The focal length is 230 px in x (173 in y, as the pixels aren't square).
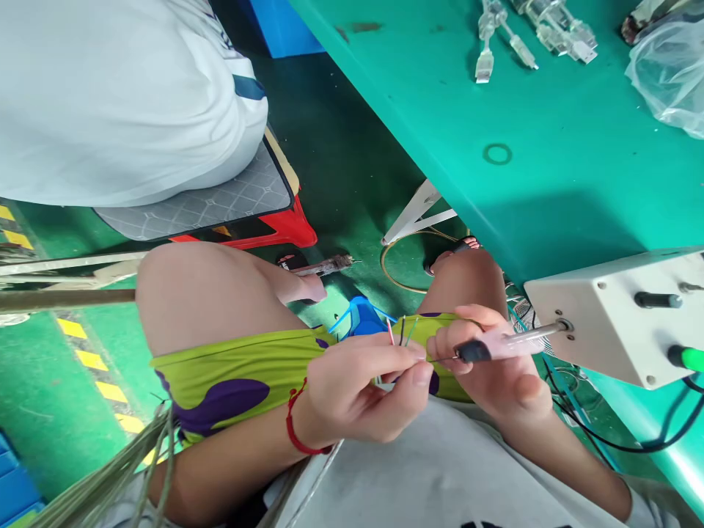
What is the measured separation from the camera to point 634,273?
122 mm

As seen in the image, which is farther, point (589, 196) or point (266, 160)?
point (266, 160)

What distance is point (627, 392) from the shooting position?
0.167 m

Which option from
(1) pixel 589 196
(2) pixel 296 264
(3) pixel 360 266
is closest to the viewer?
(1) pixel 589 196

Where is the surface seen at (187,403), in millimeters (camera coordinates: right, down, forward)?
(-195, 223, 314)

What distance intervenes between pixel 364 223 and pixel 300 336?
76.5 cm

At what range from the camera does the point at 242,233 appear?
1053 mm

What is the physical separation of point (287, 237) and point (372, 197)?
464 millimetres

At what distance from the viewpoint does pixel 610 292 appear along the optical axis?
0.121 metres

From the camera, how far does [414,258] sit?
0.985 metres

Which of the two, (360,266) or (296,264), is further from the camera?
(360,266)

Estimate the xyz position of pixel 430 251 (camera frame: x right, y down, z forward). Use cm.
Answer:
(35.2, -7.4, 98.0)

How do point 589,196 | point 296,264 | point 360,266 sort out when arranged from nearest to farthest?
point 589,196, point 296,264, point 360,266

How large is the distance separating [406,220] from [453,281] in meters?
0.326

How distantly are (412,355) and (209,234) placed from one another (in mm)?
1113

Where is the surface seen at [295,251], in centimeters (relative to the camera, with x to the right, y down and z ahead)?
(-20.6, -6.3, 90.2)

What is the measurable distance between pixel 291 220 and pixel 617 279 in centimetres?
80.7

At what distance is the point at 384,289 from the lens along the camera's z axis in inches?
38.12

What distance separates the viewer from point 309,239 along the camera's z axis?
96.2cm

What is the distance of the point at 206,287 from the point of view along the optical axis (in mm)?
325

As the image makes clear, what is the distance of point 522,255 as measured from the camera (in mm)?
193

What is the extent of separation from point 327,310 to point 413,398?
86.4cm
